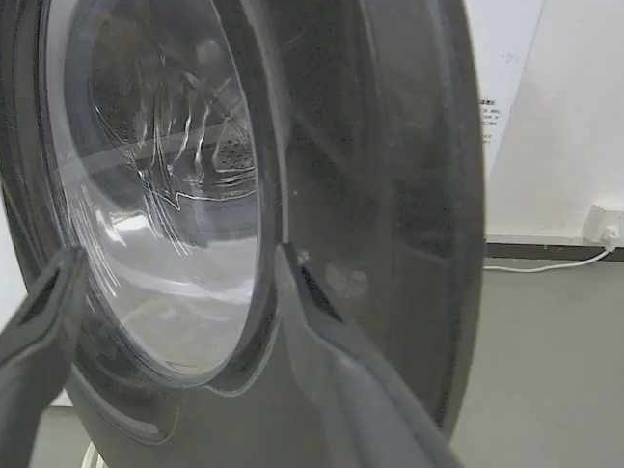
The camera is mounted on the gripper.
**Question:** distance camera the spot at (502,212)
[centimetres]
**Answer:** Estimated at 127.0 cm.

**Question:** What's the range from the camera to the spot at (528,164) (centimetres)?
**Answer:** Looks like 122.2 cm.

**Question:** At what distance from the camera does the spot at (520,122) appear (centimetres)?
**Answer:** Roughly 116.0 cm from the viewpoint.

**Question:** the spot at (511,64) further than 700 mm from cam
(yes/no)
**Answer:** no

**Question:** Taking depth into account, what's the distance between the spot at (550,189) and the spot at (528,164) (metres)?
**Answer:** Somewhere around 0.095 m.

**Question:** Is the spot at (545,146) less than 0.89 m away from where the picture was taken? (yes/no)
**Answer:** no

